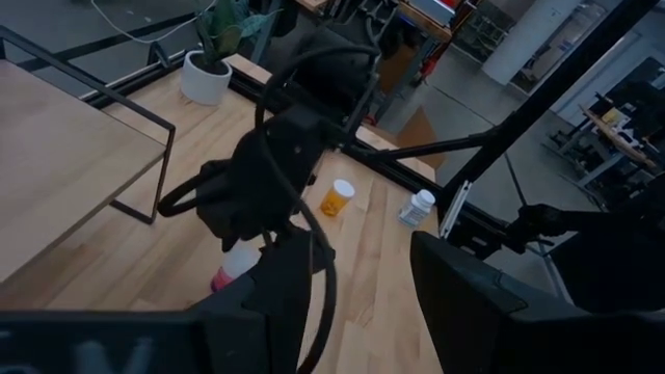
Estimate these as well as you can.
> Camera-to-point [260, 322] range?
6 cm or so.
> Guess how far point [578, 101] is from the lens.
520 cm, roughly.
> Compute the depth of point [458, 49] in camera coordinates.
Looks like 514 cm.
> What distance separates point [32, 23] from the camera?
Somewhere near 188 cm.
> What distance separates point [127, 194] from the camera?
That's 50 cm.
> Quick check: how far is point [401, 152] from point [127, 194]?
It's about 59 cm.
